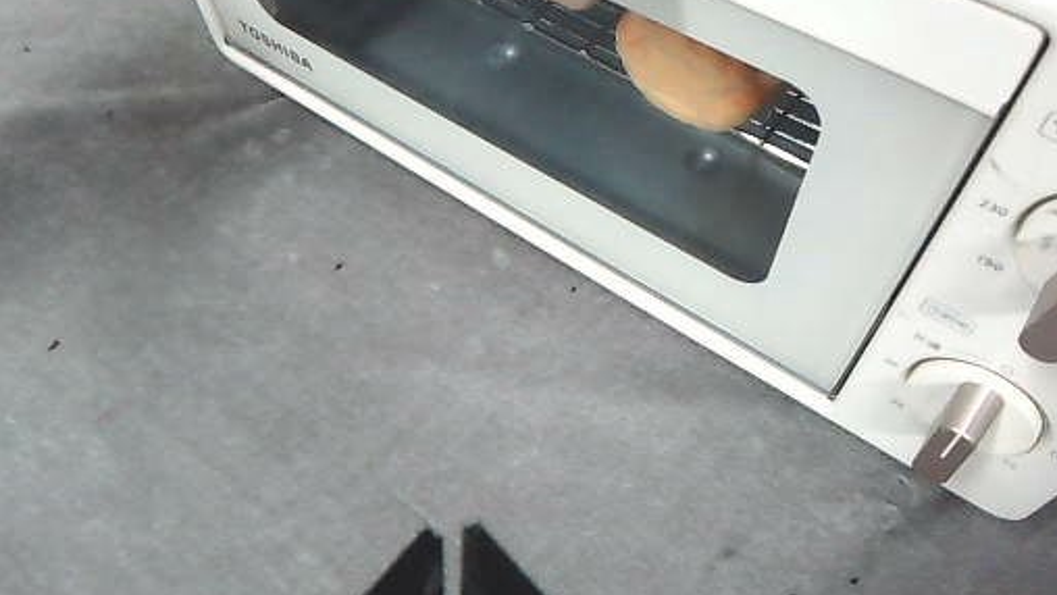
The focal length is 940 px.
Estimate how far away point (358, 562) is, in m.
0.336
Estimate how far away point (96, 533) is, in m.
0.351
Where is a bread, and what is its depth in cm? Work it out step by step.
Location: (702, 86)
Endpoints: (618, 47), (754, 110)
Size in the image = sqrt((754 - 618)^2 + (110 - 47)^2) = 150 px
Actual size: about 4.4 cm
Depth = focal length * actual size / size in the image = 940 * 4.4 / 150 = 27.6 cm
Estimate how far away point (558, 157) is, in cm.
39.1
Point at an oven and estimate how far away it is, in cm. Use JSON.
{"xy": [858, 234], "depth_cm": 24.1}
